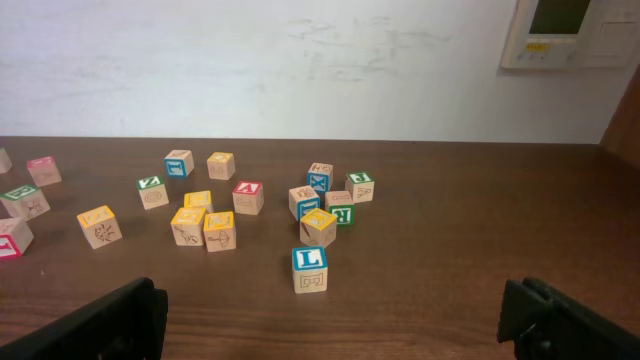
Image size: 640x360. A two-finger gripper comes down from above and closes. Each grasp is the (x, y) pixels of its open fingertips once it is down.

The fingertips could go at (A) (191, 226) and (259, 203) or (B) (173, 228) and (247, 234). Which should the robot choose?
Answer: B

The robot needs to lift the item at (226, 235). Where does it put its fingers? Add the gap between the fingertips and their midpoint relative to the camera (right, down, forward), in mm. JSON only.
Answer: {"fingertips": [[169, 235], [241, 225]], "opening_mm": 79, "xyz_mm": [-128, 59, 374]}

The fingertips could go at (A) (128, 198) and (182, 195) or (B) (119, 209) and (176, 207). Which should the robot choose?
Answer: A

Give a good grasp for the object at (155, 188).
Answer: [[122, 202], [185, 193]]

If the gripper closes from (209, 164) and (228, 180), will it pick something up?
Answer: Yes

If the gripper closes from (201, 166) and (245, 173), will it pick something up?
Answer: Yes

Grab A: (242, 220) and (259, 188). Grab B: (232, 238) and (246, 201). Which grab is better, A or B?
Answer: A

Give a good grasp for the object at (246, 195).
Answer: [[230, 200], [268, 205]]

